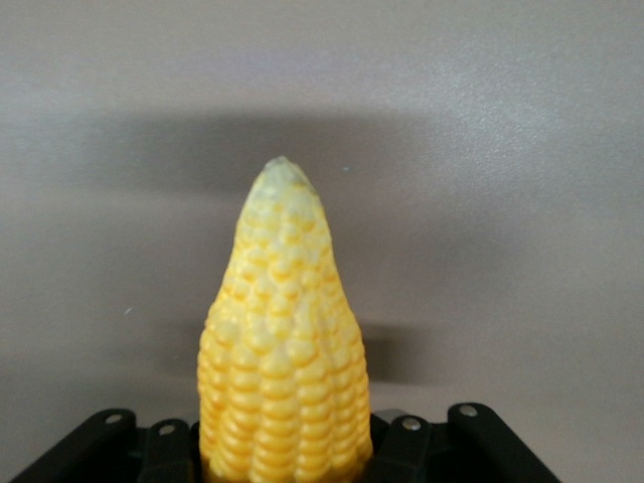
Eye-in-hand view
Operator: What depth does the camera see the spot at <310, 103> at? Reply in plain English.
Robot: The depth of the spot at <310, 103> is 0.151 m.
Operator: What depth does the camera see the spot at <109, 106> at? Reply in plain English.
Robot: The depth of the spot at <109, 106> is 0.161 m.
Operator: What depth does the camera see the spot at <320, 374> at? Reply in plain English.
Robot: The depth of the spot at <320, 374> is 0.091 m.
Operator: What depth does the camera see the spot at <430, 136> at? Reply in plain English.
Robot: The depth of the spot at <430, 136> is 0.150 m.
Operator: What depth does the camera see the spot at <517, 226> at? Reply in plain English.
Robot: The depth of the spot at <517, 226> is 0.155 m.
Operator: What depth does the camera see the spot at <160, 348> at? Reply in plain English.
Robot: The depth of the spot at <160, 348> is 0.188 m.
